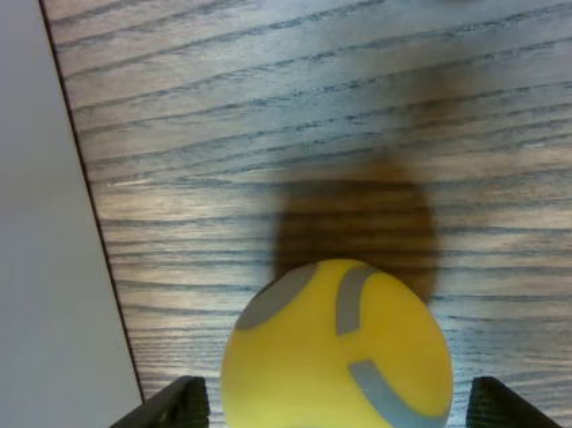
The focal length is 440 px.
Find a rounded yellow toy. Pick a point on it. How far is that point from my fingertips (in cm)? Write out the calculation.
Where the fingertips would meet: at (329, 402), depth ≈ 9.5 cm
Rounded yellow toy: at (338, 382), depth ≈ 8.5 cm
Forward = object depth - fingertip depth = 8.5 - 9.5 = -1.0 cm
Right of the fingertips ≈ 0.2 cm
Down from the fingertips ≈ -0.7 cm
Total distance = √(forward² + right² + down²) = √((-1.0)² + 0.2² + (-0.7)²) = 1.2 cm
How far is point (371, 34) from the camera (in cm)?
10.7
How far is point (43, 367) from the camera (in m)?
0.12
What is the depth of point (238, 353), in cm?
9.6
